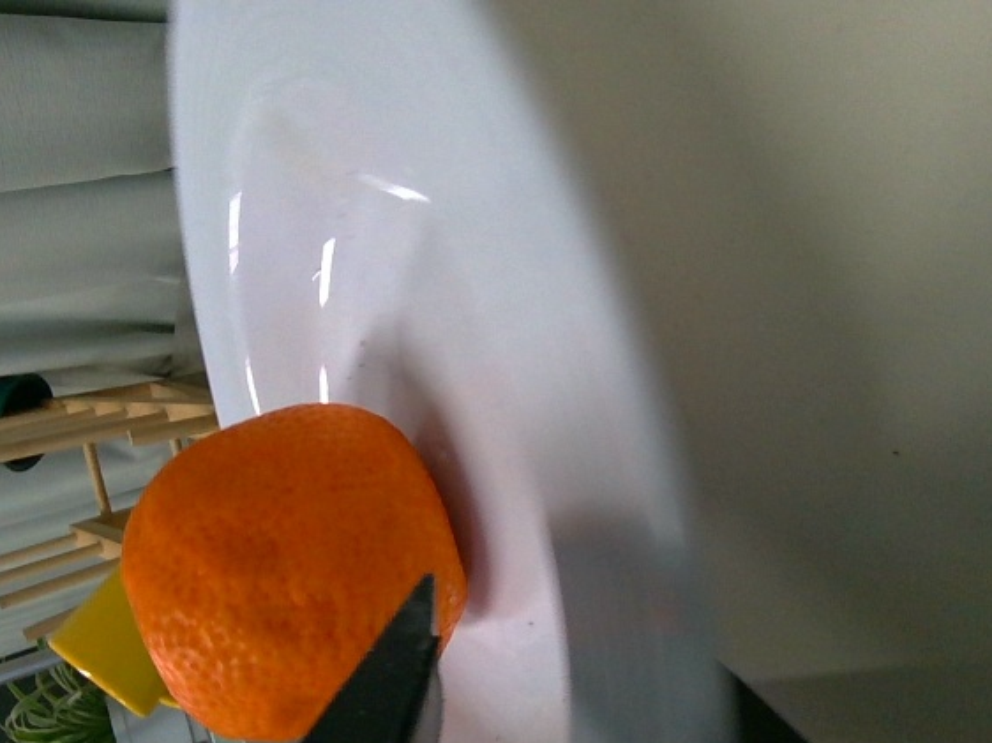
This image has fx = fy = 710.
<question>Which way, and how far, should the hand shift sideways to be centered on the plate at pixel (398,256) (cm)? Return JSON. Count left as positive.</question>
<answer>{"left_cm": 1.9}</answer>
<question>How far is the plate from the tool's pointing line, up or down, in the wrist camera image (cm)? Return JSON. Use signs: + is down.</question>
<answer>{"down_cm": -2.9}</answer>
<question>How far ahead of the fingertips is the plate, measured along the gripper's pointing direction (cm)? Return JSON.</question>
<answer>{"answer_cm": 6.7}</answer>
